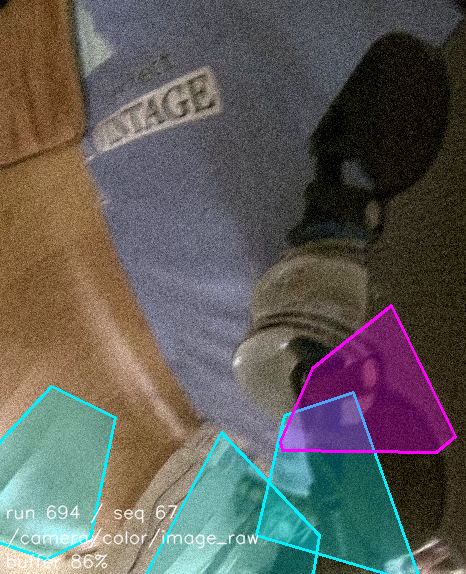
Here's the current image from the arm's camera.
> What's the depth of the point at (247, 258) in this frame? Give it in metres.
0.198 metres
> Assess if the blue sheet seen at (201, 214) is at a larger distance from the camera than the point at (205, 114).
yep
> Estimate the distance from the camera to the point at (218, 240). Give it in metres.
0.204 metres
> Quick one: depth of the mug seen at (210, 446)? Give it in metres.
0.469 metres
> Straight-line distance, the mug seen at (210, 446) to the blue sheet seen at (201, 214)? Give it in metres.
0.461 metres
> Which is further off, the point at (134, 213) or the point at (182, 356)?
the point at (182, 356)
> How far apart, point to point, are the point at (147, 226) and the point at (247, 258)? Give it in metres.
0.111 metres
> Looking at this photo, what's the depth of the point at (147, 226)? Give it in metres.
0.244 metres
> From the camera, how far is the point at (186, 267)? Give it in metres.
0.246 metres
